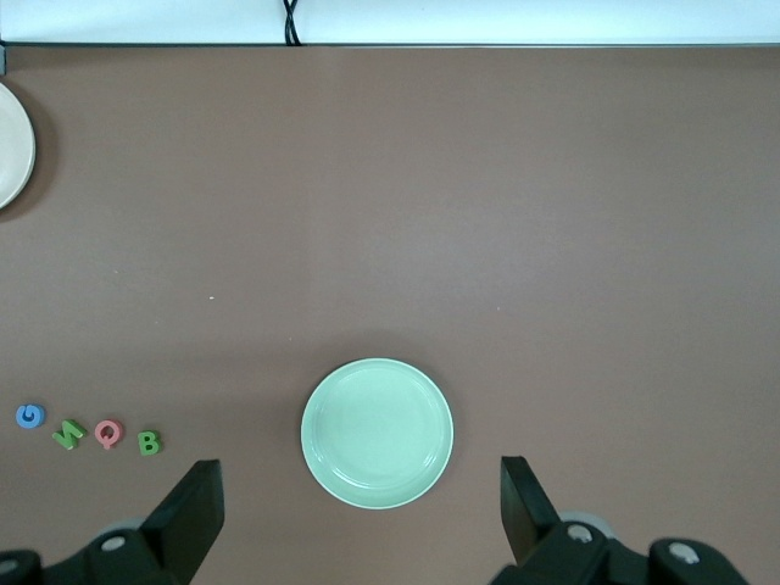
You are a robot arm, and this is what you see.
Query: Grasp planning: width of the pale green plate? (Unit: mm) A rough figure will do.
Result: roughly 198 millimeters
